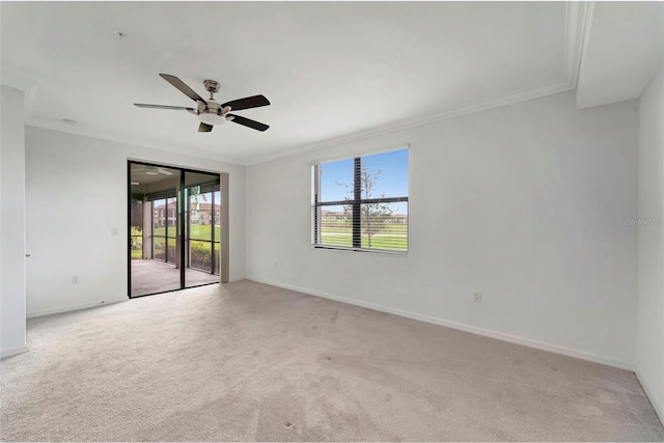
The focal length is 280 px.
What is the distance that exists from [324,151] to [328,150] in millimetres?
88

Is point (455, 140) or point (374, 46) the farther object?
point (455, 140)

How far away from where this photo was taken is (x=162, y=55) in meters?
2.17

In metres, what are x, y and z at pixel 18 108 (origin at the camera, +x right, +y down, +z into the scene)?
(-2.85, -1.03, 2.56)

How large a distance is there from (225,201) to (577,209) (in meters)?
5.40

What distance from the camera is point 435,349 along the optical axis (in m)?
2.70

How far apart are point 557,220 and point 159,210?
6.08m

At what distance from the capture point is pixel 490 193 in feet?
9.89

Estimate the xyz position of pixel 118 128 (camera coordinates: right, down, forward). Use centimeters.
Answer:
(-290, -127, 384)

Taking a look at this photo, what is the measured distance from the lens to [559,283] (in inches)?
104

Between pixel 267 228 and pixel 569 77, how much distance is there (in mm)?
4750

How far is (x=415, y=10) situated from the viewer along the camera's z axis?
1.72m

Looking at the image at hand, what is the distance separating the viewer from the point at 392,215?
387 cm

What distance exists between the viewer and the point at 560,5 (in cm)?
167

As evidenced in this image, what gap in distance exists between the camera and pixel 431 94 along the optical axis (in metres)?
2.85

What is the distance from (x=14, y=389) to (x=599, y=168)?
4921mm

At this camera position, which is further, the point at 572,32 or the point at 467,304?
the point at 467,304

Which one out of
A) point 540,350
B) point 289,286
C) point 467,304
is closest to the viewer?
point 540,350

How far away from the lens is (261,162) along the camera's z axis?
18.4 feet

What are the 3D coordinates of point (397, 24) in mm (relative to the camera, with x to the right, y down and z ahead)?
(431, -1290, 1846)

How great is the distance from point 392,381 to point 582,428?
1.13 metres

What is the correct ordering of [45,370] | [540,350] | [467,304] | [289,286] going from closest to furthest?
[45,370]
[540,350]
[467,304]
[289,286]

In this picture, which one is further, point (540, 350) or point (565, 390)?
point (540, 350)
